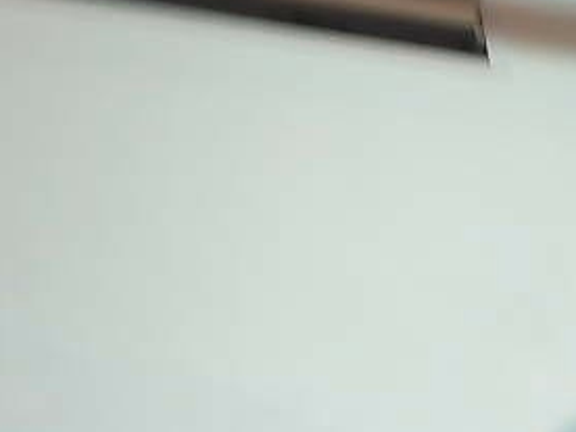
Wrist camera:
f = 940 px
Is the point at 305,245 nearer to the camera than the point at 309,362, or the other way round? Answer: The point at 309,362.
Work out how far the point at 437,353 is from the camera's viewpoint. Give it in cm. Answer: 33.0 cm.
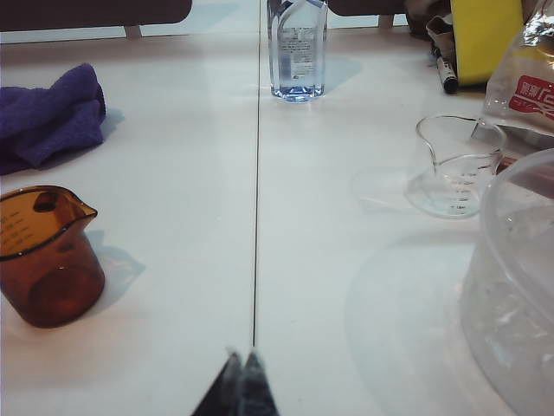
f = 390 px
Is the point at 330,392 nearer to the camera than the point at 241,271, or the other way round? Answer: The point at 330,392.
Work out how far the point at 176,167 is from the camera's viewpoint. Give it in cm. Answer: 34.8 cm.
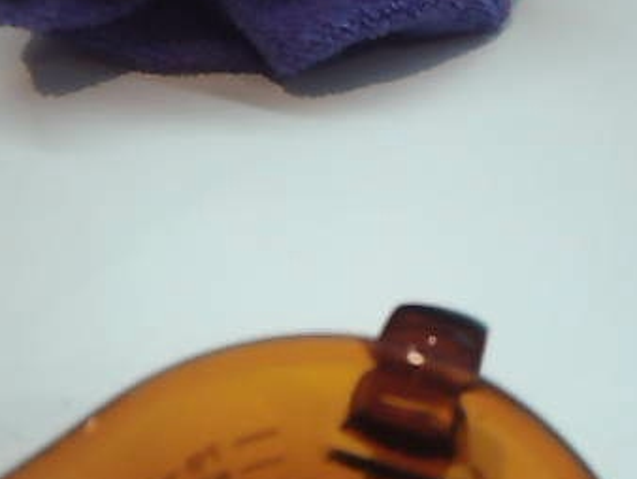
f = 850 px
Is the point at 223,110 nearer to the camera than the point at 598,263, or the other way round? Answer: The point at 598,263.
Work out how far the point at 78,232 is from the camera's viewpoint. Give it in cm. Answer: 18.0 cm.
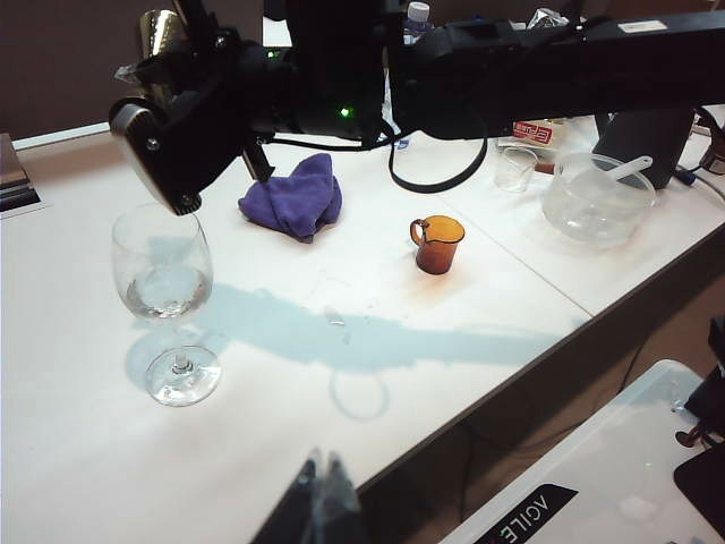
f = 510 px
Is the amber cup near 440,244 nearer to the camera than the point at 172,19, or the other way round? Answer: The point at 172,19.
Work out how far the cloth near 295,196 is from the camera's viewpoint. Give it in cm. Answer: 73.6 cm.
